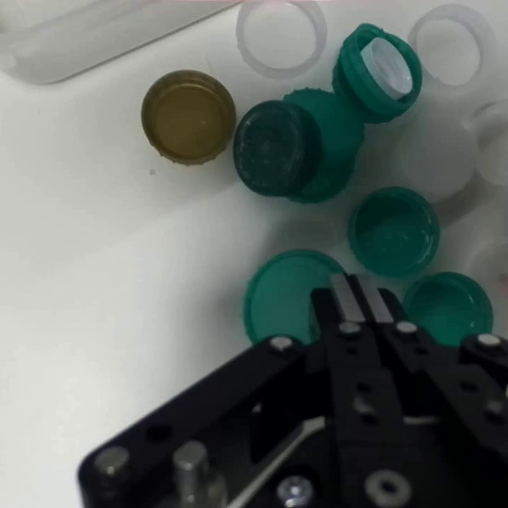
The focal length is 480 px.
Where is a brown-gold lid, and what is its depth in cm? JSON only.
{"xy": [186, 106], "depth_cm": 21.2}
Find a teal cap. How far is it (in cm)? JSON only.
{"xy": [394, 223], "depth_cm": 22.1}
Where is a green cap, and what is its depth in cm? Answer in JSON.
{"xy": [446, 302], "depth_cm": 22.1}
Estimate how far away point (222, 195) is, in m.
0.218
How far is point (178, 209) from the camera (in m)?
0.216
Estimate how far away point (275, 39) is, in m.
0.225
